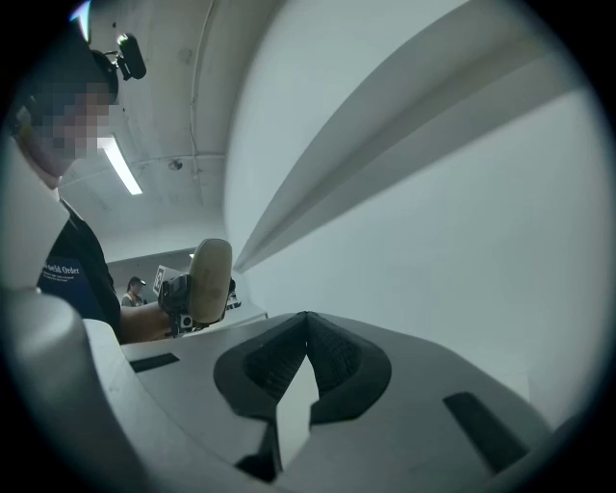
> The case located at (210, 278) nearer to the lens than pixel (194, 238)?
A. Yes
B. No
A
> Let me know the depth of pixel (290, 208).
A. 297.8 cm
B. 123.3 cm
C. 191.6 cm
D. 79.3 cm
D
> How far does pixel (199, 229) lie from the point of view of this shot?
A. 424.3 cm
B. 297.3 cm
B
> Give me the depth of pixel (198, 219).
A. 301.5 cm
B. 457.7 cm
A
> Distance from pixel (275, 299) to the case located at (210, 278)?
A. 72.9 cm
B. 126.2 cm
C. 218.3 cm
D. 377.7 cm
B
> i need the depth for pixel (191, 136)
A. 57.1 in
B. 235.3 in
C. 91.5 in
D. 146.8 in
A
